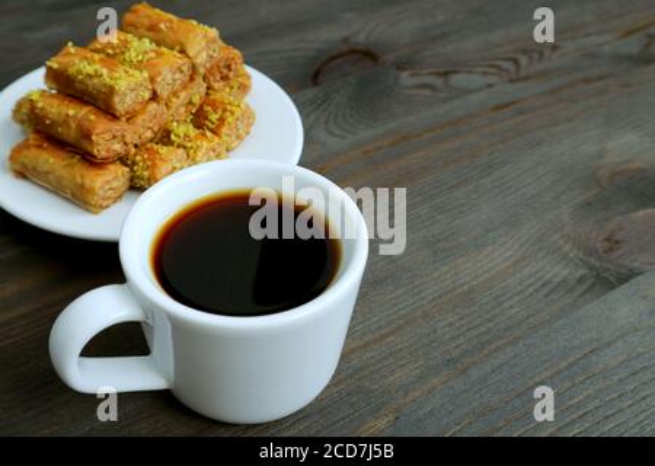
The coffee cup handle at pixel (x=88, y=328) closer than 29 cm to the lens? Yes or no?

No.

